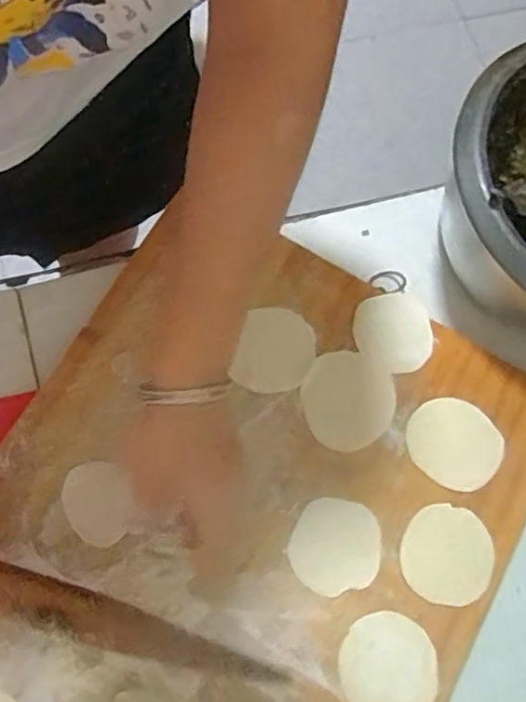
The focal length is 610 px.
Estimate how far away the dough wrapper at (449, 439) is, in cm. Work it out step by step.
Opposite edges: (406, 445), (505, 445)
Real size ≈ 7.7 cm
Apparent size = 505 - 406 = 99 px
Distance from the camera = focal length * real size / apparent size = 610 * 7.7 / 99 = 47.4 cm
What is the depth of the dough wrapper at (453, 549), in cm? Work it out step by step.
Opposite edges: (447, 503), (447, 607)
Real size ≈ 7.6 cm
Apparent size = 607 - 503 = 104 px
Distance from the camera = focal length * real size / apparent size = 610 * 7.6 / 104 = 44.6 cm
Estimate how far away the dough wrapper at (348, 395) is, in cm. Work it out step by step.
Opposite edges: (347, 350), (347, 453)
Real size ≈ 8.1 cm
Apparent size = 453 - 350 = 103 px
Distance from the camera = focal length * real size / apparent size = 610 * 8.1 / 103 = 48.0 cm
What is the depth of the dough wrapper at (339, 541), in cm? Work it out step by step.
Opposite edges: (330, 497), (330, 598)
Real size ≈ 7.5 cm
Apparent size = 598 - 497 = 101 px
Distance from the camera = focal length * real size / apparent size = 610 * 7.5 / 101 = 45.3 cm
